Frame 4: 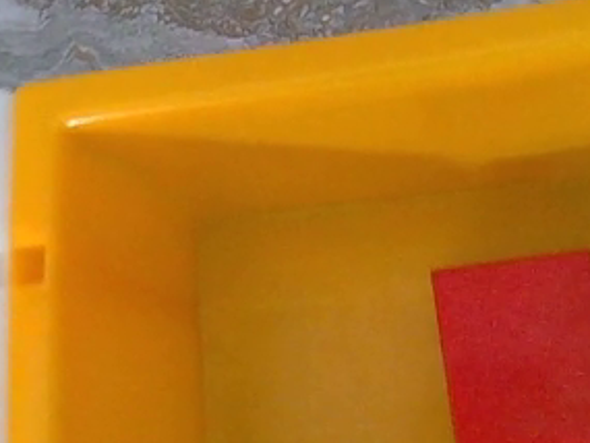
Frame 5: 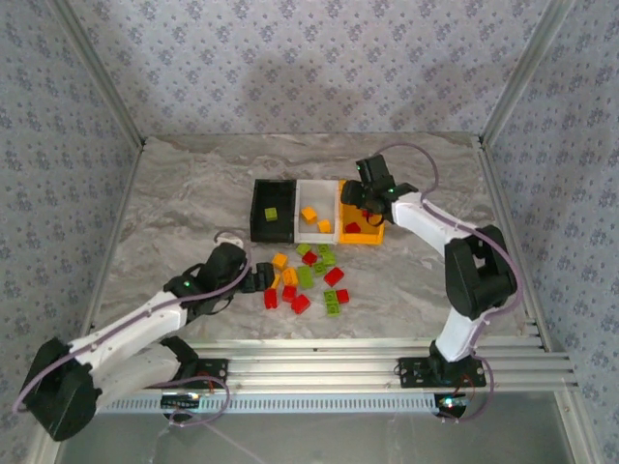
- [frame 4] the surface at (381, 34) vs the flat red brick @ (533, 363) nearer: surface at (381, 34)
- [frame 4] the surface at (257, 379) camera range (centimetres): 20.1
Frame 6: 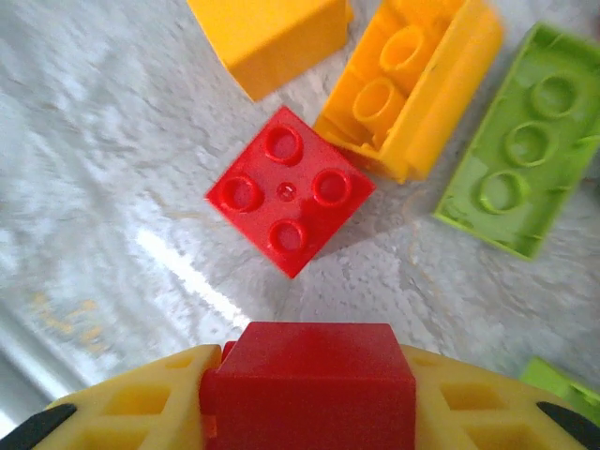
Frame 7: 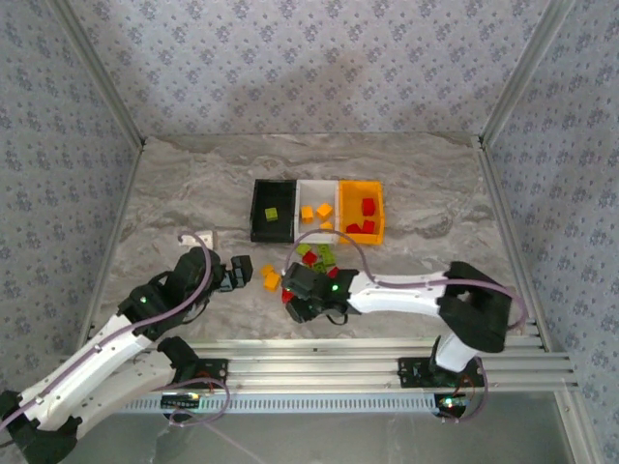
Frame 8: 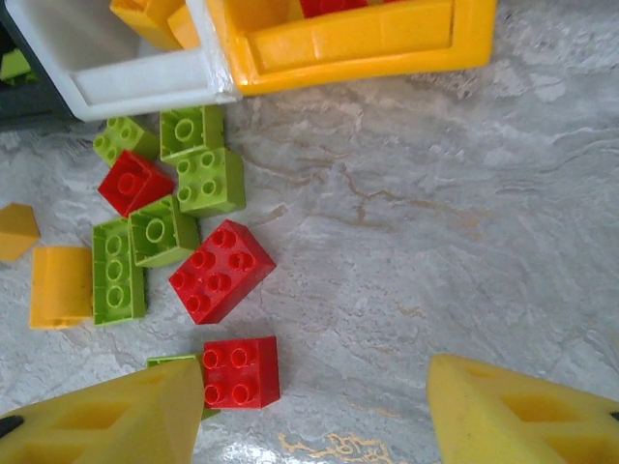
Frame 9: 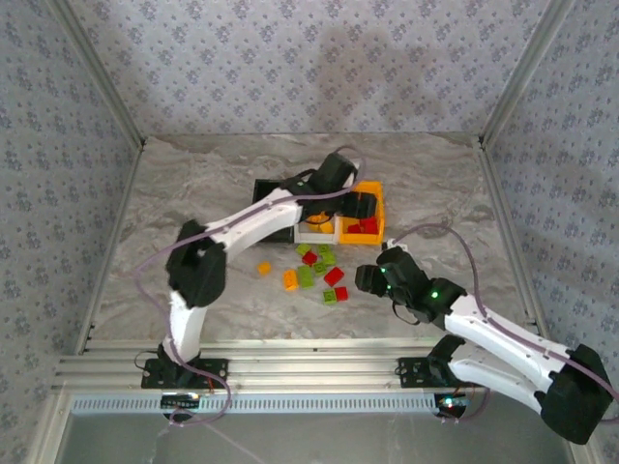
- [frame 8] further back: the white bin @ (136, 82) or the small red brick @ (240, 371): white bin
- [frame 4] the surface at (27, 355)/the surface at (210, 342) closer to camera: surface at (27, 355)
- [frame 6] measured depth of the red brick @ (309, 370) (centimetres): 7.0
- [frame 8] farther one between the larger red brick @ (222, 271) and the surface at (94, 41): surface at (94, 41)
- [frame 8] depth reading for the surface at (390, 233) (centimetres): 18.4
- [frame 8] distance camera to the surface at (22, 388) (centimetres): 25.7
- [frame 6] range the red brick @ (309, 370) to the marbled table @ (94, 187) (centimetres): 11.5
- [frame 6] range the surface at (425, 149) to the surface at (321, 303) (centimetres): 6.3
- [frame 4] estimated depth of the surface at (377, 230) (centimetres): 20.3
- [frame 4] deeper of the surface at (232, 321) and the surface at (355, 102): surface at (232, 321)
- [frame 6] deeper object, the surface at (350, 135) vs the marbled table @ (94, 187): marbled table @ (94, 187)
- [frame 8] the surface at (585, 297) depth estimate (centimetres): 15.0
